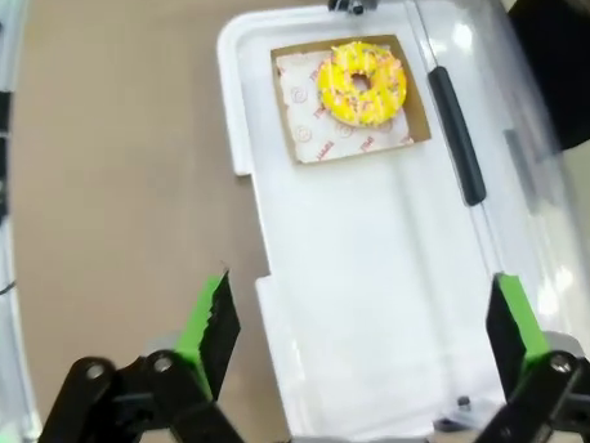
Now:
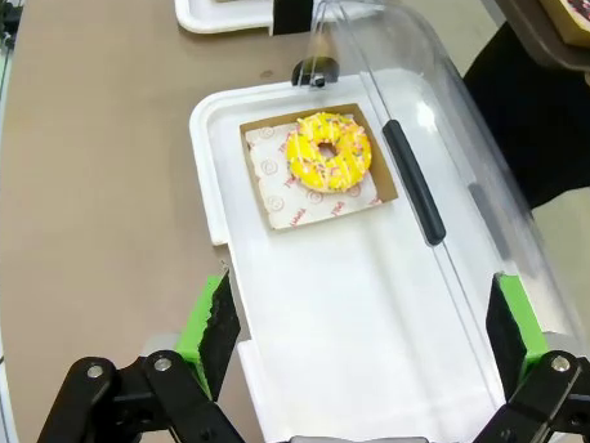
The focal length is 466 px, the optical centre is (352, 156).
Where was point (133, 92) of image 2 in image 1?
[159, 8]
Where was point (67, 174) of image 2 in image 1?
[86, 95]
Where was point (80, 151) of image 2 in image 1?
[101, 71]
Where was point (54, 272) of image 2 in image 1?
[70, 198]
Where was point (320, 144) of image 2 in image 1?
[353, 76]
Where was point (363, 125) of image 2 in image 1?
[401, 58]
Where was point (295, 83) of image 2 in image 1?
[332, 8]
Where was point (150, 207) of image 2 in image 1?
[172, 132]
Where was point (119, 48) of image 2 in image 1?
out of view
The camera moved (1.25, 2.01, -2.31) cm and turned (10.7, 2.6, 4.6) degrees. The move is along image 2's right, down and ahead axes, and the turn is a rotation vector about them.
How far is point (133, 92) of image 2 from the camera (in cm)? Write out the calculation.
In image 1: (159, 8)
Lens distortion: too large to triangulate
Depth ≈ 53.3 cm
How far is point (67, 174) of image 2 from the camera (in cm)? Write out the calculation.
In image 1: (86, 95)
Lens distortion: too large to triangulate
Depth ≈ 46.2 cm
